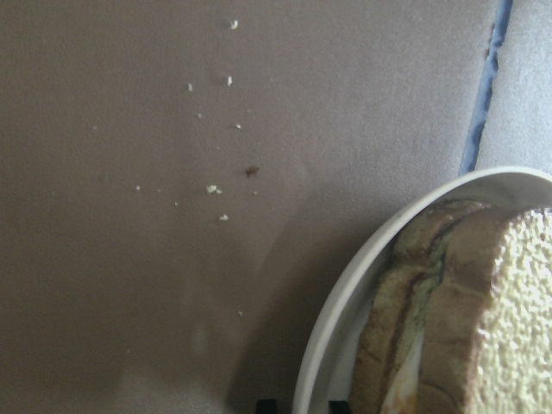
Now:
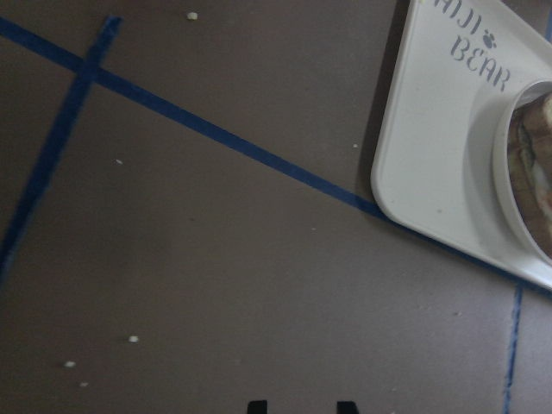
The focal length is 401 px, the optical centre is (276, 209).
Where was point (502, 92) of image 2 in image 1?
out of view
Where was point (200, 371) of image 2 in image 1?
out of view
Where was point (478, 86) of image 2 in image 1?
out of view
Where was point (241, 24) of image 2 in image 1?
out of view
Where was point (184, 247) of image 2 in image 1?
out of view
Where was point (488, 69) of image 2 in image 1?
out of view
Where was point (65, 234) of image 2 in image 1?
out of view
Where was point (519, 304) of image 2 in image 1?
out of view
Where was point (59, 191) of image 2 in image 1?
out of view
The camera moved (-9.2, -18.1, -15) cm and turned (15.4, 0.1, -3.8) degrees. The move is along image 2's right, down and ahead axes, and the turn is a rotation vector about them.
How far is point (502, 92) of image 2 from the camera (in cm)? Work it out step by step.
Match in image 1: out of view, so can't triangulate
Estimated depth ≈ 41.0 cm
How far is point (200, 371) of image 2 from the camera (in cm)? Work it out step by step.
Match in image 1: out of view, so can't triangulate
Estimated depth ≈ 24.9 cm
